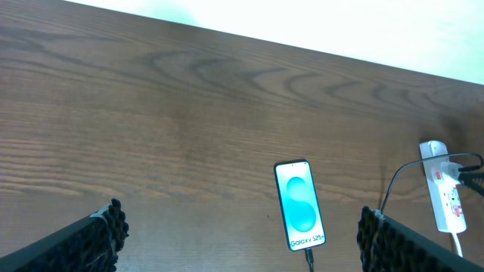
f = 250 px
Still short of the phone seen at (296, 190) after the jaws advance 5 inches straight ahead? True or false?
True
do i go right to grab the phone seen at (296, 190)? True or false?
True
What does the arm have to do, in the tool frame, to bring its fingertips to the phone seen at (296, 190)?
Right: 4.0 inches, then down: 9.0 inches, then forward: 12.1 inches
